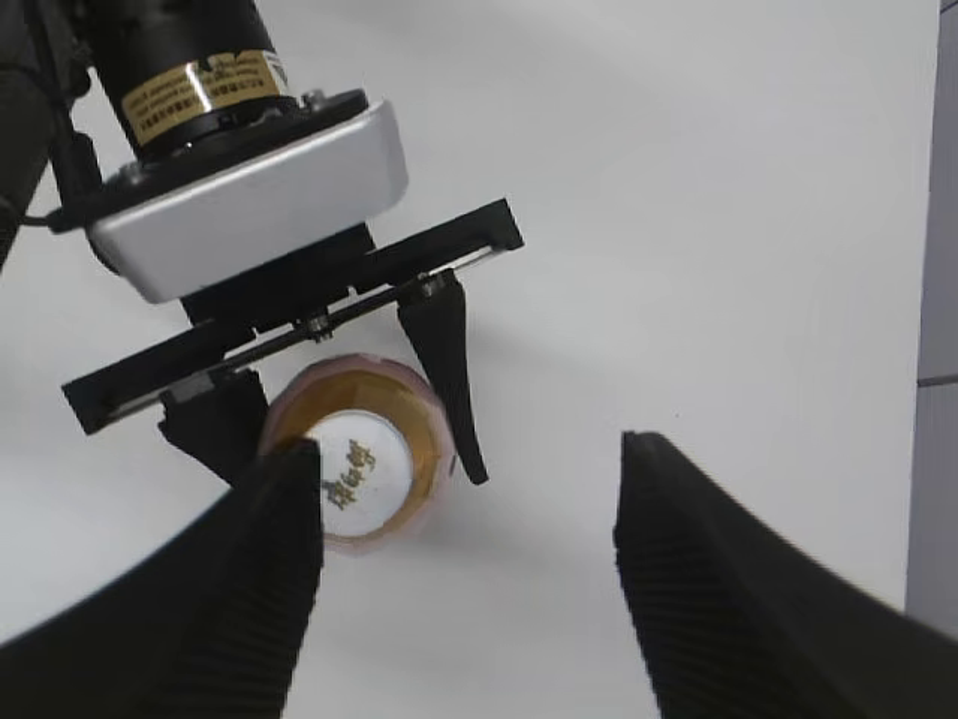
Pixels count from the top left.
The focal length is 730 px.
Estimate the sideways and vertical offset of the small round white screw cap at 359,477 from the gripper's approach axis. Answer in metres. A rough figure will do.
left by 0.03 m and down by 0.03 m

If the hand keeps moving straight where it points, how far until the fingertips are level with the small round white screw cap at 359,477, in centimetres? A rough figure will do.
4 cm

